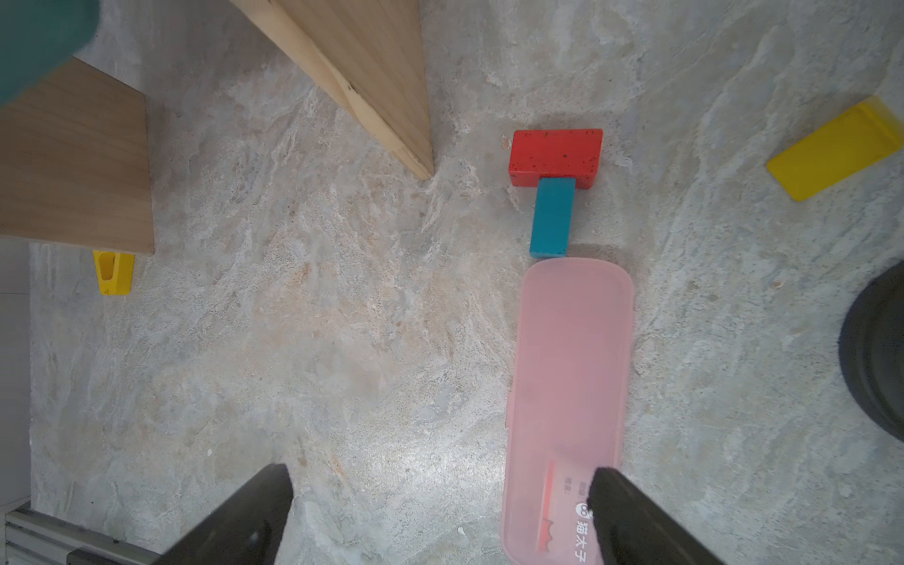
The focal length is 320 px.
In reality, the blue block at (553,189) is 2.5 centimetres wide.
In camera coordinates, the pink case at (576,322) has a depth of 23.3 centimetres.
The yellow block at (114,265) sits 43.0 centimetres from the camera.
